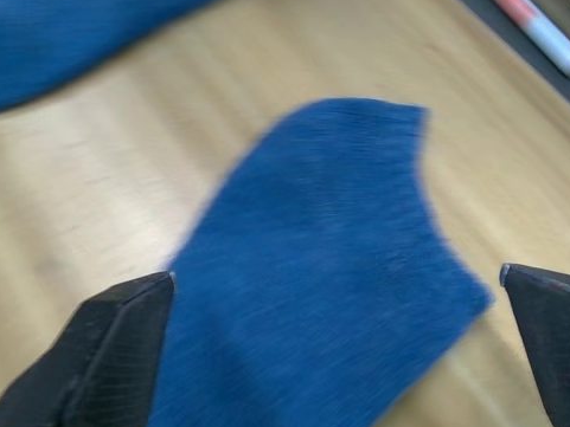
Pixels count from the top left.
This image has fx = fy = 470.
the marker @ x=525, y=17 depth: 39.7 in
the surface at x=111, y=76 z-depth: 7.3 in
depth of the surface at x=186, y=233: 6.1 in
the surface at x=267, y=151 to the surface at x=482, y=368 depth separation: 1.3 in
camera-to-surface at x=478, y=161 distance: 6.7 in
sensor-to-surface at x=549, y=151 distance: 6.7 in
